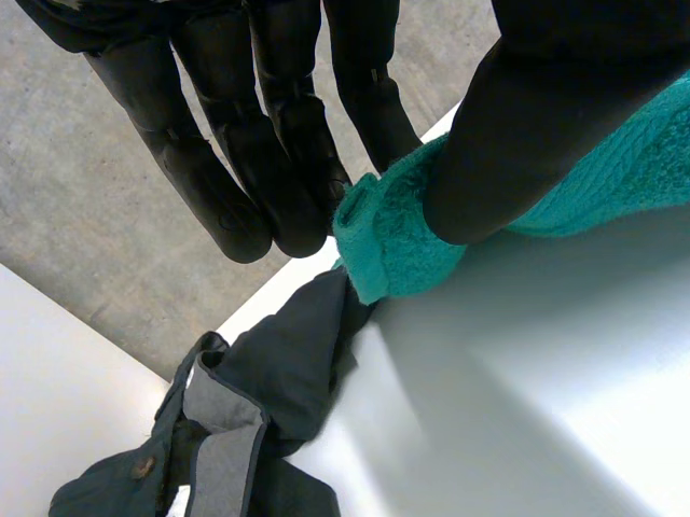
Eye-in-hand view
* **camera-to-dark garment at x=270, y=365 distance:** 34 centimeters
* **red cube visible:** No
